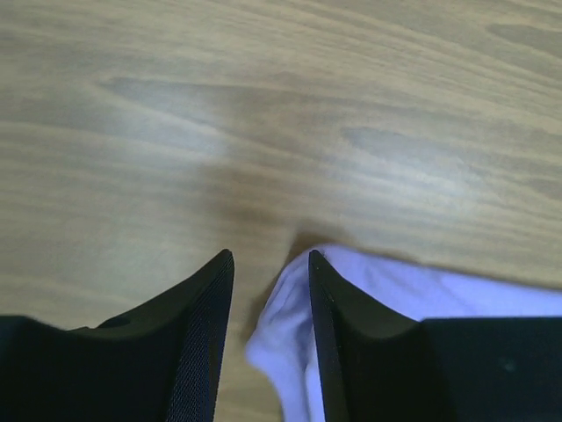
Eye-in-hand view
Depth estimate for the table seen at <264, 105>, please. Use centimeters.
It's roughly 17.8cm from the lens.
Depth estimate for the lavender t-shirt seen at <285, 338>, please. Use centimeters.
It's roughly 20.3cm from the lens.
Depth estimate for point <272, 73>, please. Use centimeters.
It's roughly 17.5cm from the lens.
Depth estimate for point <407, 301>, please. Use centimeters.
It's roughly 21.2cm from the lens.
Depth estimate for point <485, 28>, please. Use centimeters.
It's roughly 18.0cm from the lens.
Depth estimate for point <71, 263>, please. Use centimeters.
It's roughly 18.9cm from the lens.
